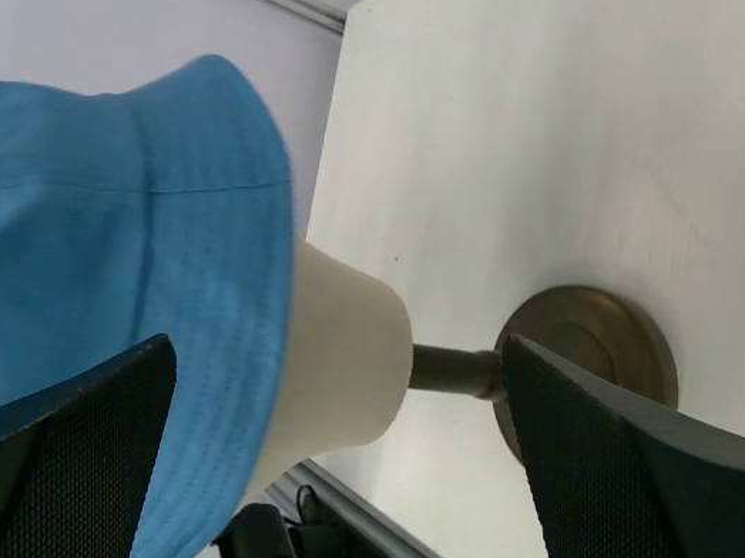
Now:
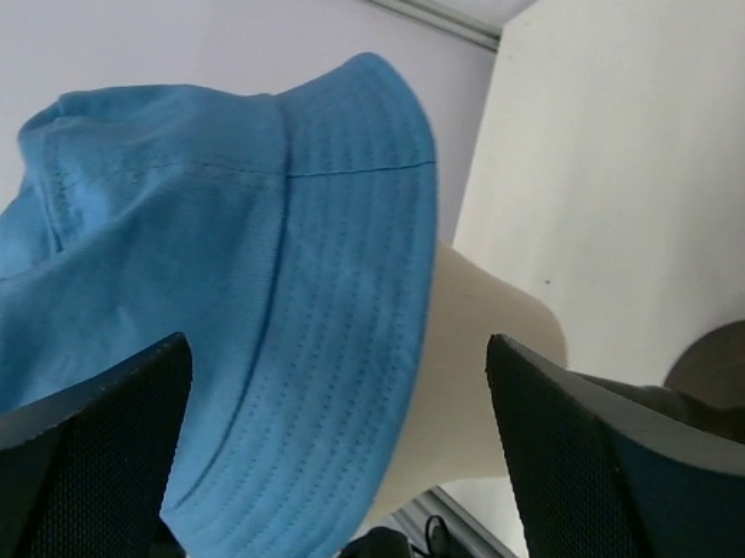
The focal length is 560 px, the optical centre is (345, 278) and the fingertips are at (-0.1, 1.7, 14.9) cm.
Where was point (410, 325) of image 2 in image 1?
[273, 334]
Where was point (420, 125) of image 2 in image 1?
[275, 143]
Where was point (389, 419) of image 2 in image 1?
[257, 419]
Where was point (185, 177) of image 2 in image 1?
[42, 198]
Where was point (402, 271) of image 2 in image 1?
[264, 285]
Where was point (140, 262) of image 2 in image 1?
out of view
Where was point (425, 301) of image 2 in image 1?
[286, 311]
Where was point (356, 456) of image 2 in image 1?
[227, 455]
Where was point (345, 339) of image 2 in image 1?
[213, 350]
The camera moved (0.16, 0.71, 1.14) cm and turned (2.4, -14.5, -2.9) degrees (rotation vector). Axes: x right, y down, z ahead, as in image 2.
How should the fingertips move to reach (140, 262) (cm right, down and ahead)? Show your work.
In image 1: out of view, so can't triangulate
Estimated depth ≈ 17.9 cm
Right of the camera = (x − centre x) × depth ÷ focal length = (140 − 345) × 17.9 ÷ 560 = -6.6 cm
Down from the camera = (y − centre y) × depth ÷ focal length = (262 − 278) × 17.9 ÷ 560 = -0.5 cm
From the fingertips = (right, down, depth) − fingertips = (-6.6, -0.5, 17.9) − (-0.1, 1.7, 14.9) = (-6.5, -2.2, 3.0) cm
Between the fingers? no
